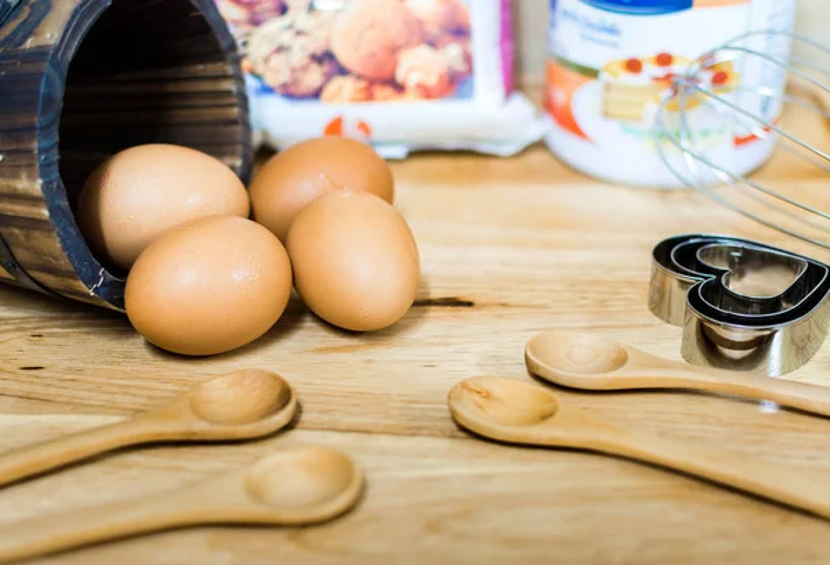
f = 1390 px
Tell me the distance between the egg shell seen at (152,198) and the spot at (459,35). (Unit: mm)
167 mm
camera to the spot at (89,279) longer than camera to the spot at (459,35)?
No
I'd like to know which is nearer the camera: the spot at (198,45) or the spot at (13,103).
The spot at (13,103)
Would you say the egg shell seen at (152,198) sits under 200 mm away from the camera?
No
